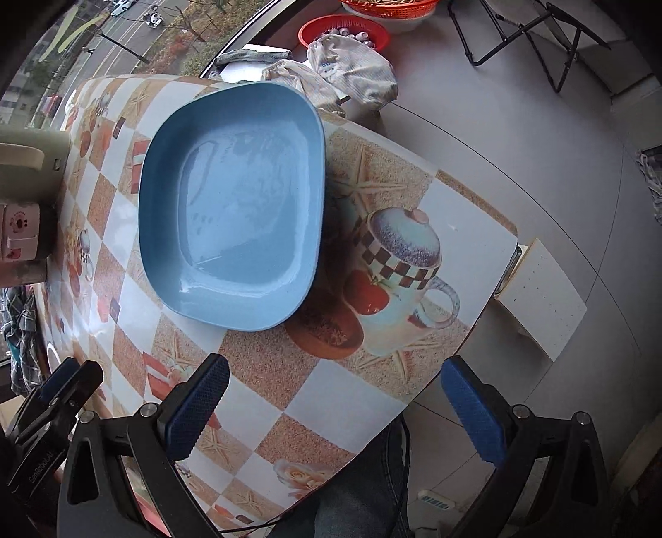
Query: Seen from the camera, which is farther off, pixel (477, 419) or pixel (253, 482)?
Result: That would be pixel (253, 482).
Query: depth from camera for pixel (198, 350)
Result: Approximately 19.2 centimetres.
Query: depth from camera for pixel (312, 75)
Result: 46.5 centimetres from the camera.
Query: What's the camera depth reading for pixel (362, 94)?
Result: Estimated at 46.6 centimetres.
Query: Checking: how far is pixel (430, 399) from my camera right now?
Result: Somewhere near 71.4 centimetres.
Query: Where along the depth axis is pixel (411, 315), counting from the camera?
Result: 14.7 centimetres from the camera.
